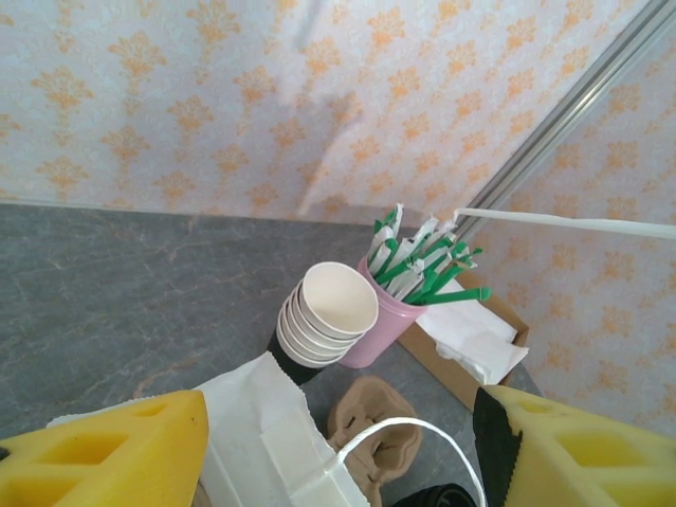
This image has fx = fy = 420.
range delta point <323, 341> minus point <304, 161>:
-26.1 centimeters
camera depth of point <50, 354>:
43.5 centimeters
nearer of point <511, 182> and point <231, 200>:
point <231, 200>
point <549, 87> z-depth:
72.5 centimeters
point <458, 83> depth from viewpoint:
65.7 centimeters
